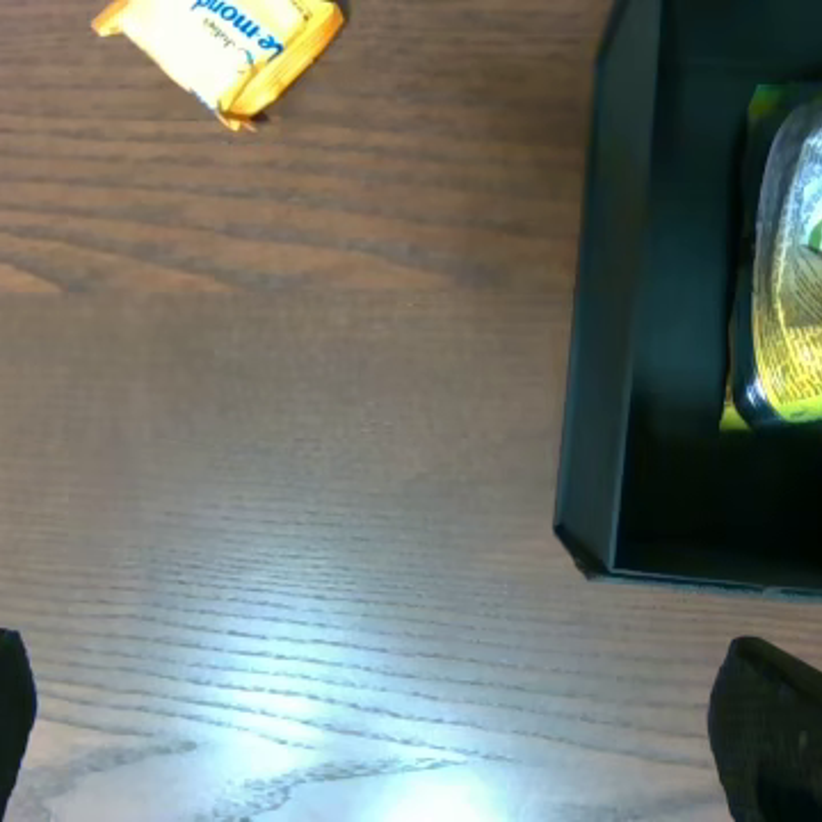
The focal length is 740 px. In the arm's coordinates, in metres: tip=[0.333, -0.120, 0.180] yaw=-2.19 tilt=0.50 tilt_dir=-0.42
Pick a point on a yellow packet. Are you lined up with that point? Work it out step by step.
Yellow packet: pixel (231, 46)
Spot straight below the gripper: (417, 516)
Error right in the picture ≈ -0.067 m
Error up in the picture ≈ 0.172 m
Picture right, in the arm's axes = (cos(yaw), sin(yaw)) = (cos(-2.19), sin(-2.19)) = (-0.580, -0.814)
Picture up, in the arm's axes = (-sin(yaw), cos(yaw)) = (0.814, -0.580)
Move = error right × picture right + error up × picture up = -0.067 × (-0.580, -0.814) + 0.172 × (0.814, -0.580) = (0.179, -0.045) m
New position = tip + move = (0.333, -0.120) + (0.179, -0.045) = (0.512, -0.165) m
Distance to move = √(0.179² + (-0.045)²) = 0.185 m
Lined up (within 0.02 m)? 0.185 ≥ 0.02, so no
